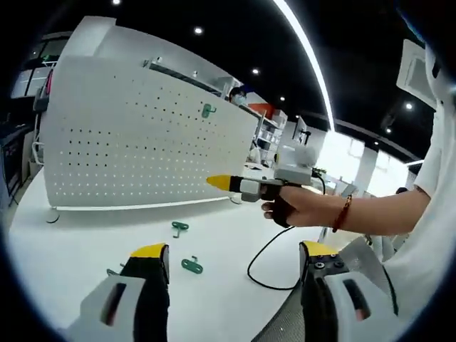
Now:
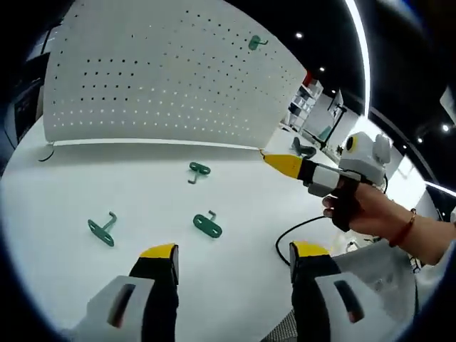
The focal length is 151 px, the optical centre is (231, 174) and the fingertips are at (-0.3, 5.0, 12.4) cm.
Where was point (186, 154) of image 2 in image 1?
[168, 216]
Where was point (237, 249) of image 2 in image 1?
[217, 279]
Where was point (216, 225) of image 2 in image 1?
[198, 264]
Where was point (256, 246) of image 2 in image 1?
[232, 275]
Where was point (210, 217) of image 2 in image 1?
[193, 260]
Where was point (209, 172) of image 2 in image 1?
[188, 227]
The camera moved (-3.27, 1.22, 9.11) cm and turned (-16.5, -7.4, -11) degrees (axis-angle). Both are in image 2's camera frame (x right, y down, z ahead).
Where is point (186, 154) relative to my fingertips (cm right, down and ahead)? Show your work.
In image 1: (168, 216)
Lens distortion: small
With the camera's turn undone = (168, 216) rotated by (16.5, 7.4, 11) degrees = (189, 161)
Parallax in y = 161 - 154 = 7 px, too small to triangulate
Depth by eye ≈ 34.3 cm
Right of the camera ≈ -10.8 cm
Down from the camera ≈ -4.7 cm
Offset = (right, down, depth) - fingertips = (-10.8, -4.7, 34.3) - (-0.3, 5.0, 12.4) = (-10.5, -9.7, 21.9) cm
Between the fingers? no
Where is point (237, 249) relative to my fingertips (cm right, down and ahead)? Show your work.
In image 1: (217, 279)
Lens distortion: too large to triangulate
Depth by eye ≈ 20.3 cm
Right of the camera ≈ 0.9 cm
Down from the camera ≈ 11.1 cm
Offset = (right, down, depth) - fingertips = (0.9, 11.1, 20.3) - (-0.3, 5.0, 12.4) = (1.2, 6.1, 7.9) cm
Between the fingers? no
